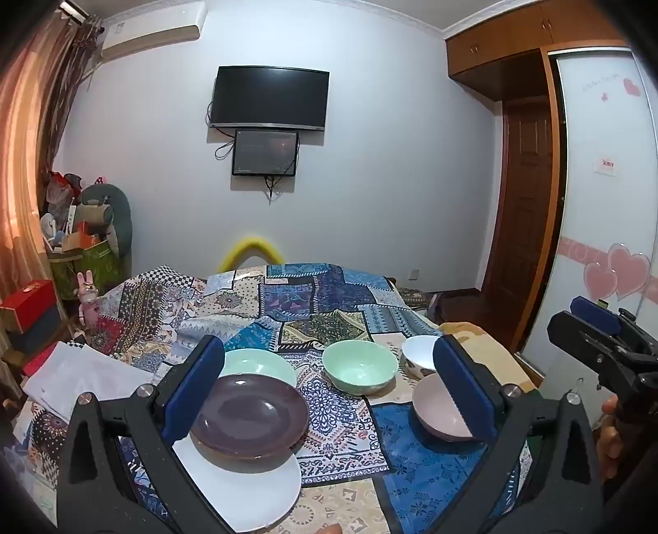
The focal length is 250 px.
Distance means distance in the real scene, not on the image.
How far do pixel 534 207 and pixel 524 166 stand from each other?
379mm

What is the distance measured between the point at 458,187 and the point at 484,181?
372mm

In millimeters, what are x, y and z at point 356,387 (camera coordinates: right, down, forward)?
(46, 206, 391)

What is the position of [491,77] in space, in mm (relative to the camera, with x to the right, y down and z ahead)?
(1320, -1538, 1293)

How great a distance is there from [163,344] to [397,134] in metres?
1.88

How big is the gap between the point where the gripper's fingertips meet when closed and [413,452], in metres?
0.31

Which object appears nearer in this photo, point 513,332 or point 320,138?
point 320,138

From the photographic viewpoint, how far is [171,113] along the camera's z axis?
1.19 m

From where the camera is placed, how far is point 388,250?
1922mm

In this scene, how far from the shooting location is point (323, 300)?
819 mm

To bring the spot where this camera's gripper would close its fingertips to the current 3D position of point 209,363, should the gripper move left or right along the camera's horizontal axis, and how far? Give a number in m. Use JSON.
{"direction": "left", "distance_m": 0.049}

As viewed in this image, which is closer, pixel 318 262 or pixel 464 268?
pixel 318 262

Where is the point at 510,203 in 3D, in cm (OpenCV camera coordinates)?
(166.3, -56.5, 183.1)

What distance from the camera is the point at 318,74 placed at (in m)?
1.30

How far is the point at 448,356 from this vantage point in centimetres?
9.4

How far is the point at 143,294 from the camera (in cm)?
78.5

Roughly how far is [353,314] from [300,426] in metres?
0.46

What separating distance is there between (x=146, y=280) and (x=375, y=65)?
1.97m

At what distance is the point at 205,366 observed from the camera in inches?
3.40

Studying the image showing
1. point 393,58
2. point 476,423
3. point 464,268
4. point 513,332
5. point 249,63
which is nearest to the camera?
point 476,423

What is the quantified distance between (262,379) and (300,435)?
14.8 centimetres

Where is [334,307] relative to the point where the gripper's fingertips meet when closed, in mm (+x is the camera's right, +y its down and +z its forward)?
(16, 94, 641)

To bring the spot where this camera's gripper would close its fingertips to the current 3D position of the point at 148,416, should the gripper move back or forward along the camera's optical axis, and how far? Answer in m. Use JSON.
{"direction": "back", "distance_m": 0.081}

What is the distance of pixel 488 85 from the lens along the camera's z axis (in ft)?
4.80

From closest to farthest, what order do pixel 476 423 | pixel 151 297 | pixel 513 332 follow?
pixel 476 423 < pixel 151 297 < pixel 513 332

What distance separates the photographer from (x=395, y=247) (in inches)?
76.25

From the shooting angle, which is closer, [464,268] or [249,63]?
[249,63]
